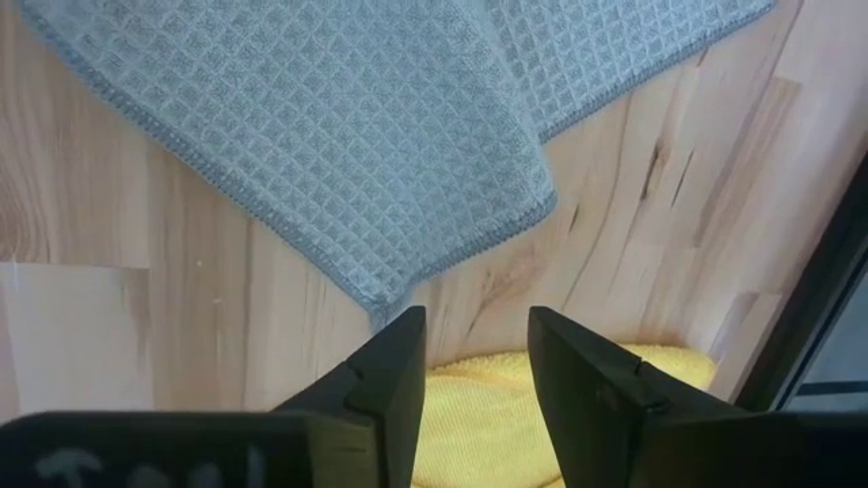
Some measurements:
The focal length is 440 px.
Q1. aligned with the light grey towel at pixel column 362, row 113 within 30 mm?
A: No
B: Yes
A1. A

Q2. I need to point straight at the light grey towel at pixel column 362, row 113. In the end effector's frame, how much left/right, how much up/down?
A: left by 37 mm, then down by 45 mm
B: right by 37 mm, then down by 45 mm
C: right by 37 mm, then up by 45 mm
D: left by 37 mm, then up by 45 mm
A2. D

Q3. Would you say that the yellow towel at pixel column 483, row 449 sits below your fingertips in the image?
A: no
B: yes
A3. B

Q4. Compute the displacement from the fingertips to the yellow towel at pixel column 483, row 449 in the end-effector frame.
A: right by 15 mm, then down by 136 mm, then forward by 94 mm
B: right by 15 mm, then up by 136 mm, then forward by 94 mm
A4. A

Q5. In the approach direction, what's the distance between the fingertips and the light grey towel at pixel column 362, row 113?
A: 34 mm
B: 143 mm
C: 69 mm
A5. C

